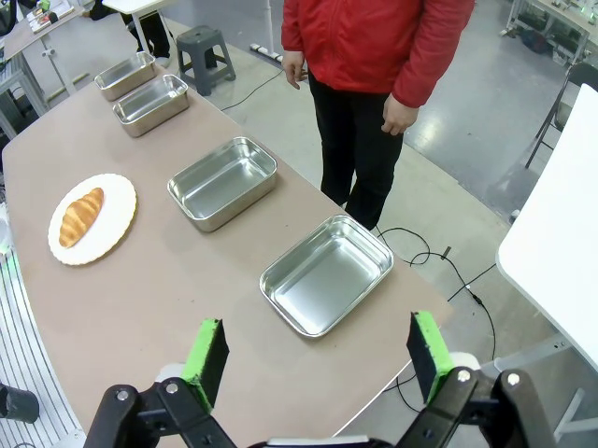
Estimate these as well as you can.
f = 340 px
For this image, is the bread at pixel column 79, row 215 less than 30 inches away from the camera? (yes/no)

yes

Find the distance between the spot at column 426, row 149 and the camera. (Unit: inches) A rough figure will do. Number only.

76

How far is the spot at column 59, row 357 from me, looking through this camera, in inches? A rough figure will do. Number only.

18

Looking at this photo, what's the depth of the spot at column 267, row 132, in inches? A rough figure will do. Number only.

80

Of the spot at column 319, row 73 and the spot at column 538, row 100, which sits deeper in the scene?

spot at column 538, row 100

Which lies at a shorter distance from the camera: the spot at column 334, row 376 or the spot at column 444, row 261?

spot at column 334, row 376

